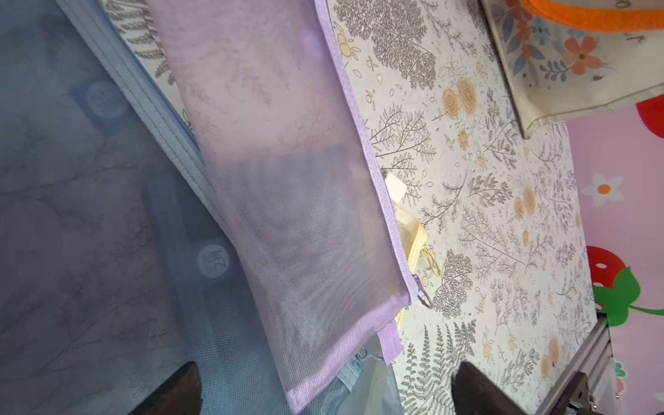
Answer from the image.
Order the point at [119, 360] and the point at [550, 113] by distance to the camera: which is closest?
The point at [119, 360]
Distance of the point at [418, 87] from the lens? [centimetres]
25.8 cm
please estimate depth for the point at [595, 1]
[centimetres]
25.0 cm
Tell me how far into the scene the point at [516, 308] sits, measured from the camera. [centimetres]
32.2 cm
